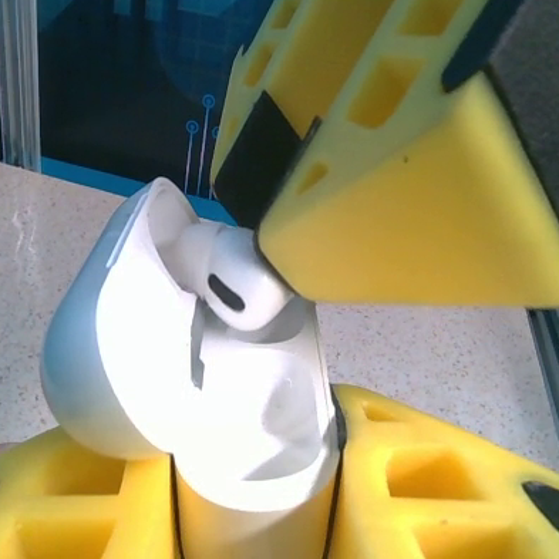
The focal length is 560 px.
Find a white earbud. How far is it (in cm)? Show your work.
Pixel: (215, 263)
Endpoints: (184, 230), (278, 312)
Span in the image = sqrt((278 - 184)^2 + (312 - 230)^2) = 125 px
True span: about 1.9 cm
Distance from the camera = focal length * true span / span in the image = 560 * 1.9 / 125 = 8.5 cm
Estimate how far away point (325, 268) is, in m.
0.078
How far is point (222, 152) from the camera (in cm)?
10.4
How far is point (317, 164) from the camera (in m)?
0.075
